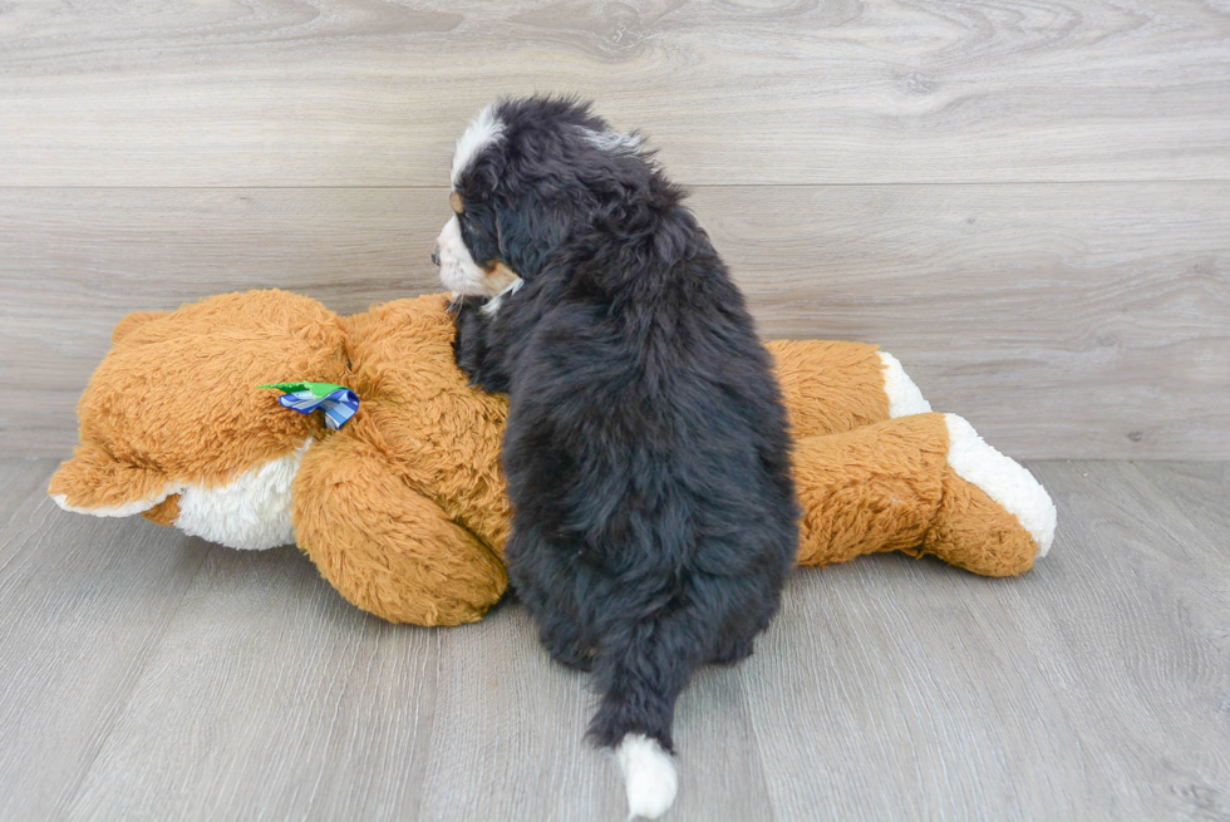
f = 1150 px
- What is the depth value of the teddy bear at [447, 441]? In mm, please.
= 671
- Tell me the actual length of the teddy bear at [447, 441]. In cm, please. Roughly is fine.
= 58
